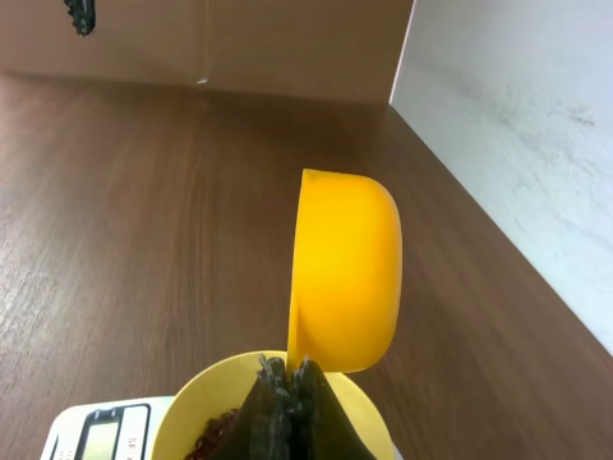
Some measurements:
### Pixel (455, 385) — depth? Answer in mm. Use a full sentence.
The range from the camera to pixel (455, 385) is 355 millimetres.

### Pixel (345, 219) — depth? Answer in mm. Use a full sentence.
The range from the camera to pixel (345, 219) is 113 millimetres.

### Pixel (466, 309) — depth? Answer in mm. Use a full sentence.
The range from the camera to pixel (466, 309) is 434 millimetres.

